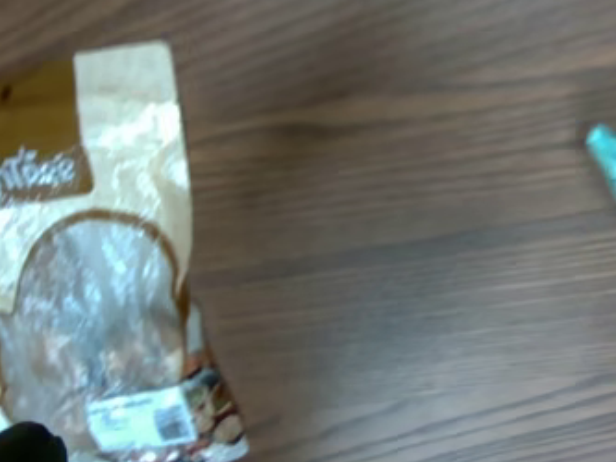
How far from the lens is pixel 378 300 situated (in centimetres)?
30.6

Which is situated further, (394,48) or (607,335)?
(607,335)

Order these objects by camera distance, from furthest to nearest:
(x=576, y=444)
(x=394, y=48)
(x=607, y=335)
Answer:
(x=576, y=444) → (x=607, y=335) → (x=394, y=48)

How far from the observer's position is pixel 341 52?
27.0cm

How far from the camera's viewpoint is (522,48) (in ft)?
0.843

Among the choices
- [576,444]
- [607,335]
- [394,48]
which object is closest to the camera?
[394,48]

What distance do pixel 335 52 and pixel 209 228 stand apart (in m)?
0.107

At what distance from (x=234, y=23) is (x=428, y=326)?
17.4cm

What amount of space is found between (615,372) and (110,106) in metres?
0.281

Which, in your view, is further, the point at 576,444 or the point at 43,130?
the point at 576,444

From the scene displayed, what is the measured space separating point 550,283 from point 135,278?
8.00 inches

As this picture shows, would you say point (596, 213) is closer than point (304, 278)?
Yes

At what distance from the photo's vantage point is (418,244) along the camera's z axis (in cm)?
29.3

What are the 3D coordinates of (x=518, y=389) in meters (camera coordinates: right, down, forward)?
(0.112, 0.084, 0.311)

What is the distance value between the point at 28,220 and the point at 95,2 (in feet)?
0.345

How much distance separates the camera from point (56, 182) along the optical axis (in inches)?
11.20

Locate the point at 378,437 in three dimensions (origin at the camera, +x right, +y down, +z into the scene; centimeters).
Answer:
(4.0, 11.6, 33.4)

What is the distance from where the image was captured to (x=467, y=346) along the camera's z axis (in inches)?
12.10

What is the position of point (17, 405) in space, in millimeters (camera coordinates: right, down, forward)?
(-152, 92, 319)

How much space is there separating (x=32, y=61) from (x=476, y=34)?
206 millimetres

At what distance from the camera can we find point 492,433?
322mm

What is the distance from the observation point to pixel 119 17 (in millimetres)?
280

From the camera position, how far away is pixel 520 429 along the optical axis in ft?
1.045
